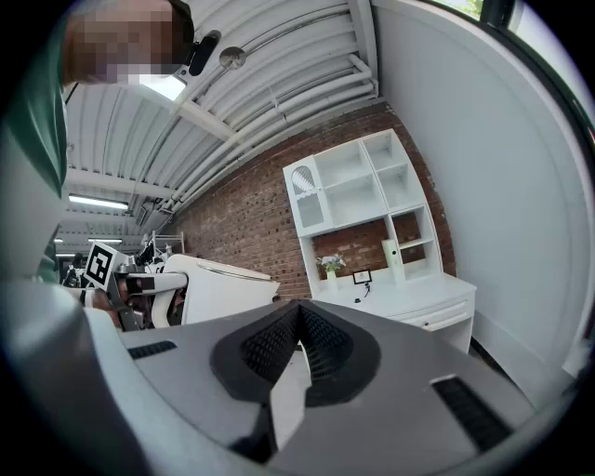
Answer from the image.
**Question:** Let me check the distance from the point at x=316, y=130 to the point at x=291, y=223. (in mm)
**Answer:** 1194 mm

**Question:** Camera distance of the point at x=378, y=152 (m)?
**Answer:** 1.14 m

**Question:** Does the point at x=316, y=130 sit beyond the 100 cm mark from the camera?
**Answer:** Yes

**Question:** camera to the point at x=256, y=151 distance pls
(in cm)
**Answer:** 178 cm

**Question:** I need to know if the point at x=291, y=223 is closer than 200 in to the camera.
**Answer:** Yes

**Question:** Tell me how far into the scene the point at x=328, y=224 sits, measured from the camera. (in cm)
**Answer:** 105 cm

